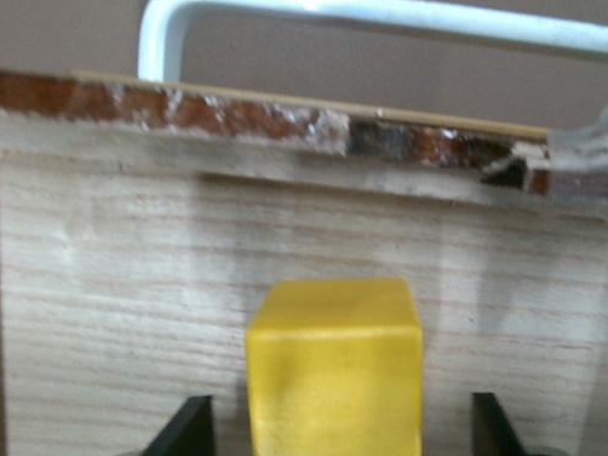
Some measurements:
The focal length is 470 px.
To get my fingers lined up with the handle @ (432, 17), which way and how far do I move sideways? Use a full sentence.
Measured sideways from the fingers, the position of the handle @ (432, 17) is 3 cm to the right.
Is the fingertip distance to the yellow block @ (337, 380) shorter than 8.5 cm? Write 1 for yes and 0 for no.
1
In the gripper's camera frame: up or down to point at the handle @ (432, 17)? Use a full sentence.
To aim directly at the handle @ (432, 17), the end effector must shift, in its own camera frame, up.
